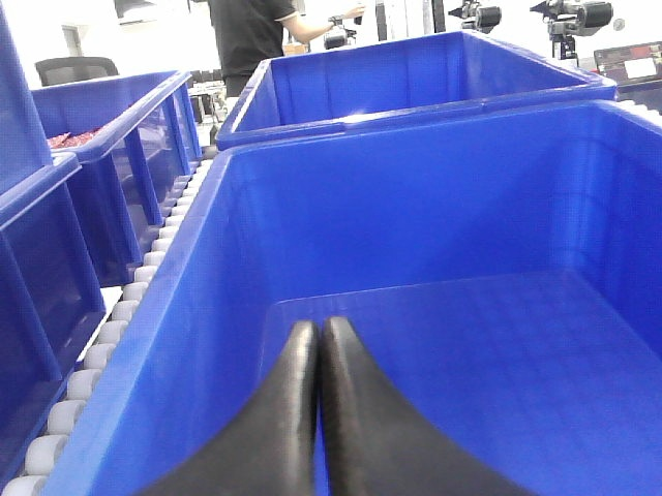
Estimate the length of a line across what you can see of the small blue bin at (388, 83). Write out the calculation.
Real size ≈ 34.4 cm
Edge pixels: (237, 103), (556, 62)
Size in the image = sqrt((556 - 237)^2 + (103 - 62)^2) = 322 px
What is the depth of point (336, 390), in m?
0.090
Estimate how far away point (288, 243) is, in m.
0.474
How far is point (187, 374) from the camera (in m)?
0.249
